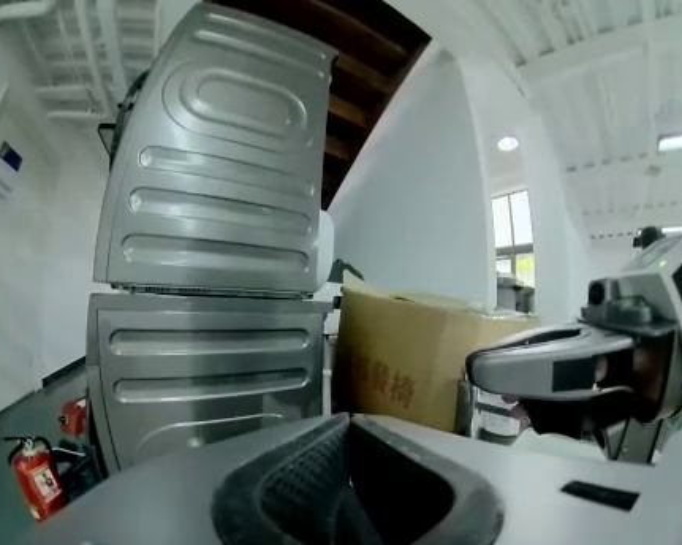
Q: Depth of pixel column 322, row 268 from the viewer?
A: That's 60.4cm.
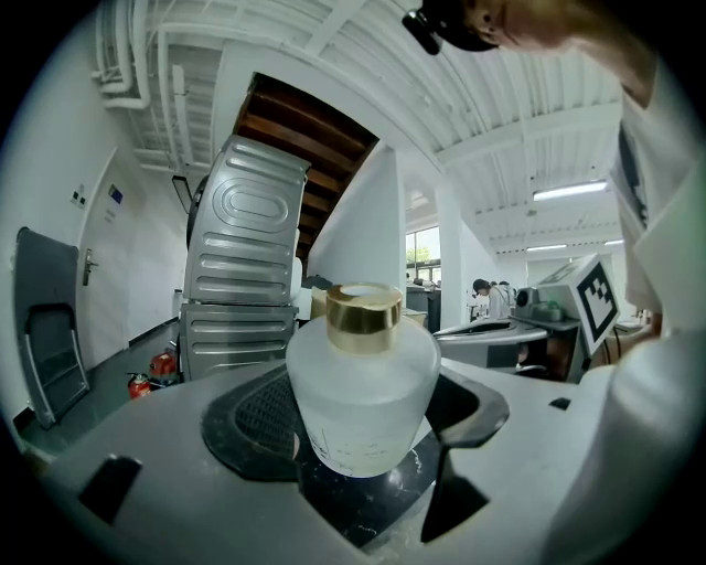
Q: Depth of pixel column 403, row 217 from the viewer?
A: That's 133.0cm.
